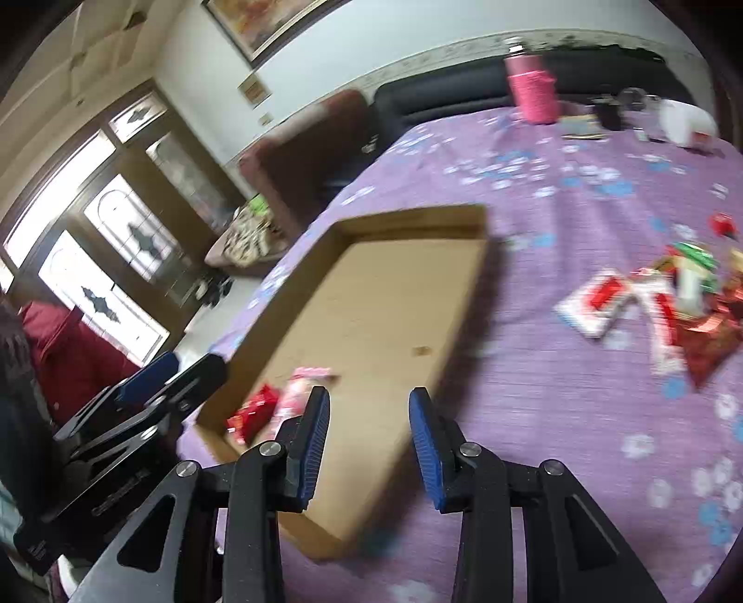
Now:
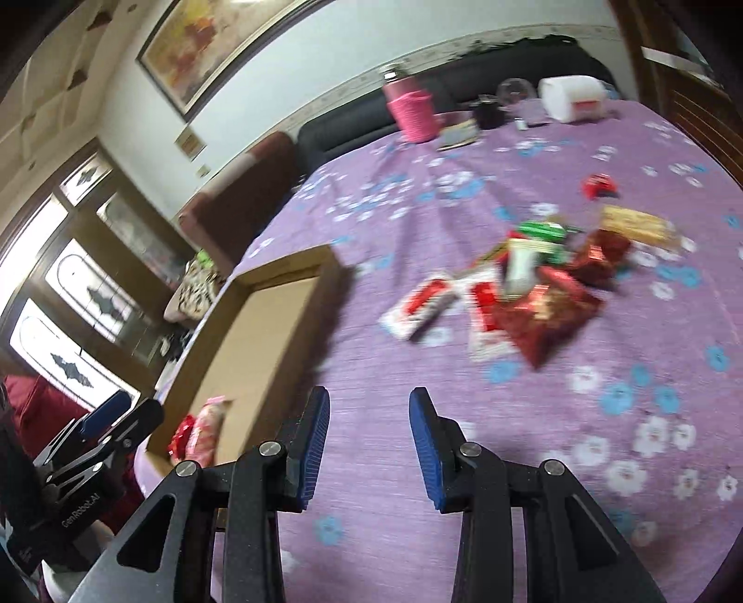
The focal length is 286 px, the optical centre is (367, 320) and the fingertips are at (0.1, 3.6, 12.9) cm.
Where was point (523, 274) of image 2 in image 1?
[693, 295]
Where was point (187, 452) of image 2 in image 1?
[268, 432]
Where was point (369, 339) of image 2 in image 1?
[543, 327]
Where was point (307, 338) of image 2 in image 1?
[465, 311]
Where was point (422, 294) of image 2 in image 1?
[603, 290]
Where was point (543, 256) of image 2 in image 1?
[701, 281]
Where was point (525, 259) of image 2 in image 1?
[692, 281]
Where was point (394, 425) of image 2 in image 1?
[582, 434]
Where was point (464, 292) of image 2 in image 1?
[646, 299]
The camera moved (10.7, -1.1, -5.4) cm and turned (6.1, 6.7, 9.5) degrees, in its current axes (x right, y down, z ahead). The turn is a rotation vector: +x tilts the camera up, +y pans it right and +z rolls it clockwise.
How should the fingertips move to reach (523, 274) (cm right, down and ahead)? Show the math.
Match in image 1: (693, 295)
Lens distortion: too large to triangulate
Depth by eye ~ 18.6 cm
Right of the camera ~ 11.6 cm
Down from the camera ~ -3.4 cm
Offset = (right, down, depth) - fingertips = (11.6, -3.4, 18.6) - (0.1, 3.6, 12.9) = (11.5, -7.0, 5.7) cm
Between the fingers? no
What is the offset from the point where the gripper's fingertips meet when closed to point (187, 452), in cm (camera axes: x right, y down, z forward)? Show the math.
Match in image 1: (268, 432)
Lens distortion: too large to triangulate
Depth by eye ~ 23.0 cm
Right of the camera ~ -18.7 cm
Down from the camera ~ 13.8 cm
Offset = (right, down, depth) - fingertips = (-18.7, 13.8, 23.0) - (0.1, 3.6, 12.9) = (-18.8, 10.2, 10.1) cm
Between the fingers? no
